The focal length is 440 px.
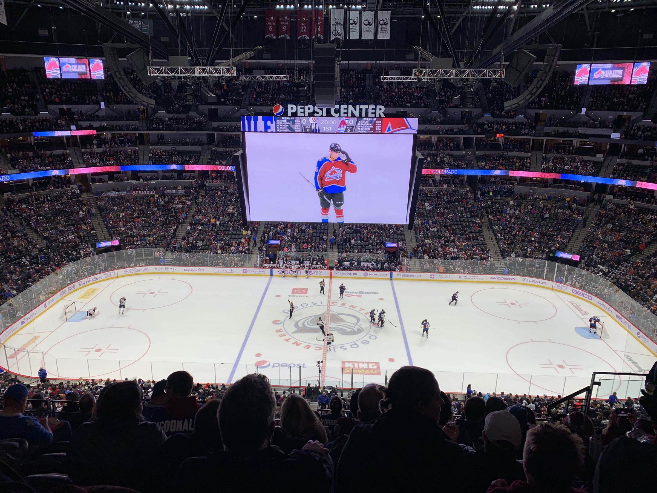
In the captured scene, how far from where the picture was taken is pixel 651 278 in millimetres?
26609

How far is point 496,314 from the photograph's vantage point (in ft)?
86.0

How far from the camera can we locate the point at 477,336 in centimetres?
2320

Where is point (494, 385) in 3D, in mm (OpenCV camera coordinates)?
(6278, 5245, 16641)

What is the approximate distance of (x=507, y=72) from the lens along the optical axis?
96.3ft

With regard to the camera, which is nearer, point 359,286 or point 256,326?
point 256,326

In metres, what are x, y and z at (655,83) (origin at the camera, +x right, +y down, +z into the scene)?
(28.37, -14.18, 38.28)

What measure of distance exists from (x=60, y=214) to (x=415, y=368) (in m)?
40.0

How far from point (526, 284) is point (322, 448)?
32001 mm

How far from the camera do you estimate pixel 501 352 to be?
70.3 ft

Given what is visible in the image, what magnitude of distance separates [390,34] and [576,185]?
877 inches

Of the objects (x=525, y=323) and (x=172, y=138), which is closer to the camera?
(x=525, y=323)

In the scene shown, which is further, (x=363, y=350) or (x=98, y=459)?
(x=363, y=350)

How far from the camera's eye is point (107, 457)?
289cm

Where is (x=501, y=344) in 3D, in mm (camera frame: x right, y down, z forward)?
(8706, 4964, 22234)

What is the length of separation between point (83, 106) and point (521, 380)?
44.0 meters

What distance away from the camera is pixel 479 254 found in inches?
1351

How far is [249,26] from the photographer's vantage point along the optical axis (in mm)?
42250

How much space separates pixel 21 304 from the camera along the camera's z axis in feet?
74.8

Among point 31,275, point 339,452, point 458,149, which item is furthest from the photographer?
point 458,149

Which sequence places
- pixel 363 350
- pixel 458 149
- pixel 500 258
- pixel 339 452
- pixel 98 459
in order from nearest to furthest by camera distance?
pixel 98 459, pixel 339 452, pixel 363 350, pixel 500 258, pixel 458 149

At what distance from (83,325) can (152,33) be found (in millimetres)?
30687

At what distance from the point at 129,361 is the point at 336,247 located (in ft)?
63.4
